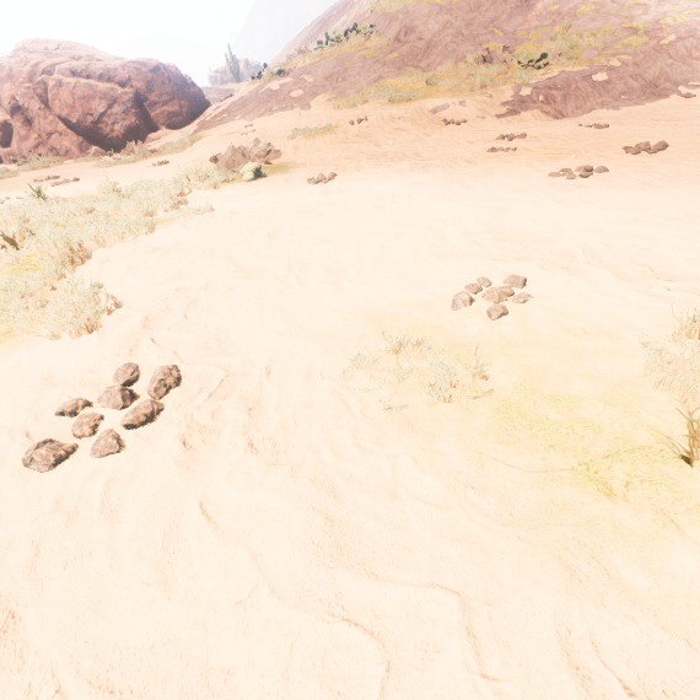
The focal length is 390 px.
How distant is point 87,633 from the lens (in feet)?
3.40

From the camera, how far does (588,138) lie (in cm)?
780

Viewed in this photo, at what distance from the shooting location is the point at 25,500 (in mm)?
1416

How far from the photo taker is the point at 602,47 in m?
12.5

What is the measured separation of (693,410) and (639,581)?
2.35ft

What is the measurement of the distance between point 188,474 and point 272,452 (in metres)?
0.32

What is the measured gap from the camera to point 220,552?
1173mm

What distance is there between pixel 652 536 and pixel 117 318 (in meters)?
3.01

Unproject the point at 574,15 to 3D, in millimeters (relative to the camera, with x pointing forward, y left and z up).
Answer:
(13896, -7806, 11709)

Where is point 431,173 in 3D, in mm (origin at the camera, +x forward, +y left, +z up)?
(6260, -1286, 2805)

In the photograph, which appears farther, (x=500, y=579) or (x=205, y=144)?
(x=205, y=144)

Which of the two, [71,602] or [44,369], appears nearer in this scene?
[71,602]

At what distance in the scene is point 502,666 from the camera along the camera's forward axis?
92cm

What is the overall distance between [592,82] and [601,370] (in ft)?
44.9

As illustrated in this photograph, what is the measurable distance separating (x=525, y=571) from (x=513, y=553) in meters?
0.05

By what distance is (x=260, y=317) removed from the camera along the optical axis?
2541mm

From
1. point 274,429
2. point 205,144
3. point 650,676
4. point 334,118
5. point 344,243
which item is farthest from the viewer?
point 205,144

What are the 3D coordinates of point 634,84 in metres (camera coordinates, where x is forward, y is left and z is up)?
(11.68, -8.26, 7.76)

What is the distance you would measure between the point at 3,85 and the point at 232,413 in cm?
2352

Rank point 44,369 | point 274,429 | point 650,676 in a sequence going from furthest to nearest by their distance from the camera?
point 44,369 > point 274,429 > point 650,676

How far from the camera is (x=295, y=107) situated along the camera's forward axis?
44.2ft

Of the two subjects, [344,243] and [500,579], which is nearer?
[500,579]

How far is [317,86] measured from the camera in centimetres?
1386
